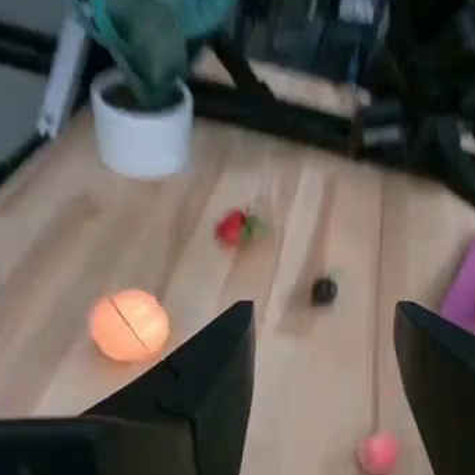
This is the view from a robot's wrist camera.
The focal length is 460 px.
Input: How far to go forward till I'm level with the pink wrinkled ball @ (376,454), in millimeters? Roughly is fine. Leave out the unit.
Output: 146
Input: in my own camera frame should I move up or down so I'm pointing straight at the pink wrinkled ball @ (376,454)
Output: down
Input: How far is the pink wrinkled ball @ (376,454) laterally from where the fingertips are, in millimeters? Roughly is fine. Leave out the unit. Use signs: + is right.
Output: 47
